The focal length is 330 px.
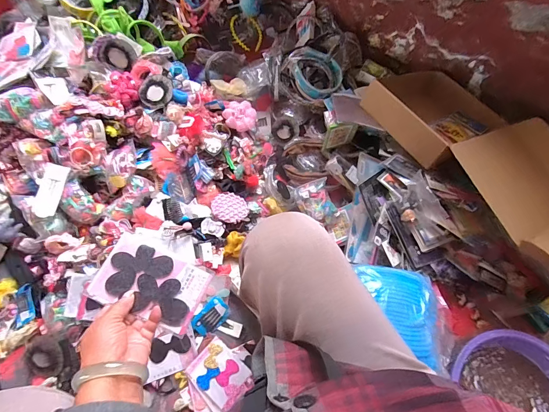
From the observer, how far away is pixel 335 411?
22.7 centimetres

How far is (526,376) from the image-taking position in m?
0.725

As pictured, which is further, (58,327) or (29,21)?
(29,21)

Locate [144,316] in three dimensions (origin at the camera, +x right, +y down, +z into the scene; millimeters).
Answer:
(-175, 148, 435)

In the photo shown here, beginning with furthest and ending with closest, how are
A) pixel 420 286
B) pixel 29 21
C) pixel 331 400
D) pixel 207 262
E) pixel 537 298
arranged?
pixel 29 21 → pixel 537 298 → pixel 207 262 → pixel 420 286 → pixel 331 400

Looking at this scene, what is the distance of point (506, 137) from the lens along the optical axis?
0.934 m

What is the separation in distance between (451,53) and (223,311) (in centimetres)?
102.8

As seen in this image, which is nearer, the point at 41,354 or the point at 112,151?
the point at 41,354

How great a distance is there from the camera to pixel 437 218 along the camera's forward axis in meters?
0.747

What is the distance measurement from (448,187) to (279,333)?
1.972 ft

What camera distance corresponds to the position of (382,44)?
113.0cm

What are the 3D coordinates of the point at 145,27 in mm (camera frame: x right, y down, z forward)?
(-389, -537, 974)

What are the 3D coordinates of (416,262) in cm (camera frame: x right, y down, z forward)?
(32.5, 13.0, 74.5)

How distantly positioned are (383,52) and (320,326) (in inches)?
42.67

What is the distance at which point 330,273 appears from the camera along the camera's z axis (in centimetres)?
38.1

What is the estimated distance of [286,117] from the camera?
3.418 feet

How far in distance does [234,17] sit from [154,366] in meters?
1.081

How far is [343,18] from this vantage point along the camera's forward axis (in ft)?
3.737

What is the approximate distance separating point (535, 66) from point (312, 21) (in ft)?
2.180

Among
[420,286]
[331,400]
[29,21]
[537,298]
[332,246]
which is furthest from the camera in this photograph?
[29,21]

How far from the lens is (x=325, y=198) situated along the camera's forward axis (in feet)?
2.957

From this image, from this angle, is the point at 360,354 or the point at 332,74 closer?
the point at 360,354

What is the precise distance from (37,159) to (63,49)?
1.060 ft
